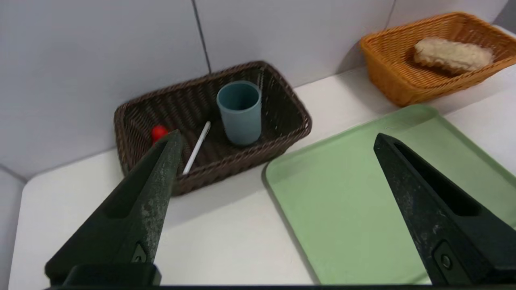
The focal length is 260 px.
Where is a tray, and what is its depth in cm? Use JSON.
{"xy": [327, 181], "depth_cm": 46.1}
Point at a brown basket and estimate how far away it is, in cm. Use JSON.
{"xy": [178, 107], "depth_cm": 49.1}
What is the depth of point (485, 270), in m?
0.06
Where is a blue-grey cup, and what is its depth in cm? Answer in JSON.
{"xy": [239, 96], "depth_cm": 46.5}
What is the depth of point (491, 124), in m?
0.51
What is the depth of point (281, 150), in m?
0.46
